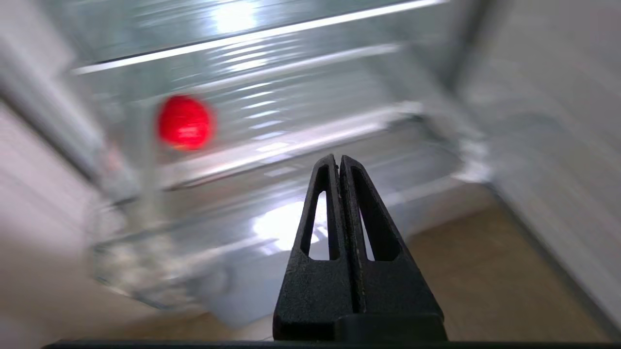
(1) how about point x=150, y=176, is it farther than 120cm from the camera
Solution: no
(2) What's the 3D distance point x=150, y=176 to point x=220, y=310 in cm?
Solution: My estimate is 48.8cm.
(3) Range to point x=160, y=189 in cm?
Solution: Depth: 51.3cm.
(4) Point x=284, y=157 and point x=220, y=310: which of them is farther from the lens?
Solution: point x=220, y=310
(5) Give me the direct distance from point x=418, y=249 to point x=160, y=189. In cm, please.
Solution: Close to 102.6cm.
(6) How far is point x=418, y=249 from me, looking through this camera in cm?
Solution: Estimated at 123.6cm.
